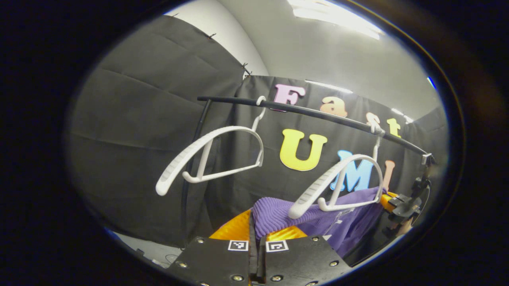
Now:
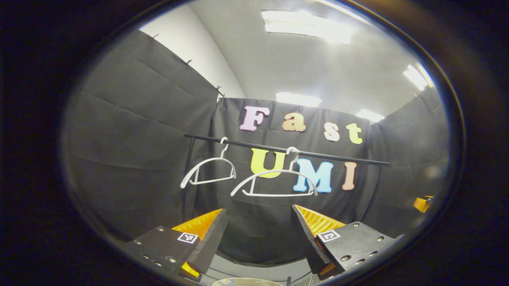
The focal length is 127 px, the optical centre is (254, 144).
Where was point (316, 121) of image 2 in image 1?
[357, 109]
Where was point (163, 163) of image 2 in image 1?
[169, 141]
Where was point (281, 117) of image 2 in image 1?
[319, 100]
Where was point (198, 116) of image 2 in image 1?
[220, 91]
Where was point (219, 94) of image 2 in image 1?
[245, 72]
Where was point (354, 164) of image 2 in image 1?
[392, 164]
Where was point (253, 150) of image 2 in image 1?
[284, 134]
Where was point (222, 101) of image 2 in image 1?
[248, 78]
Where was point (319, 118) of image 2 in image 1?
[360, 106]
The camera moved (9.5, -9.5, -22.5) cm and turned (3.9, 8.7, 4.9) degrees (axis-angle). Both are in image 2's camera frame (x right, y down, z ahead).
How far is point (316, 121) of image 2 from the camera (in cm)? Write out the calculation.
In image 1: (357, 109)
Lens distortion: too large to triangulate
Estimated depth ≈ 119.7 cm
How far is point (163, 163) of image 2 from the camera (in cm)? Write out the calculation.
In image 1: (169, 141)
Lens distortion: too large to triangulate
Estimated depth ≈ 78.7 cm
